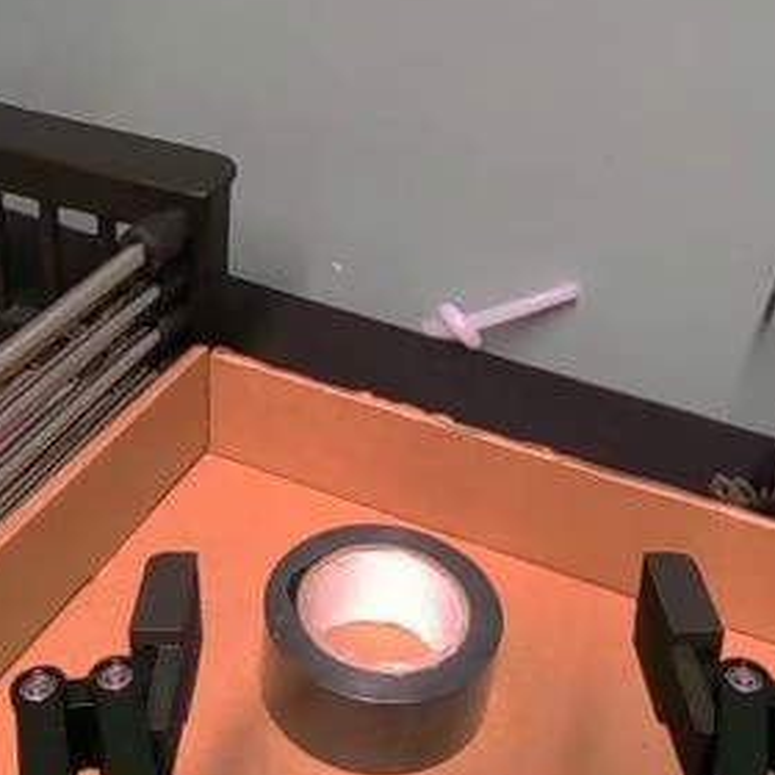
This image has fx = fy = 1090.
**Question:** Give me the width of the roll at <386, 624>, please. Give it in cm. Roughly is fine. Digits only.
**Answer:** 5

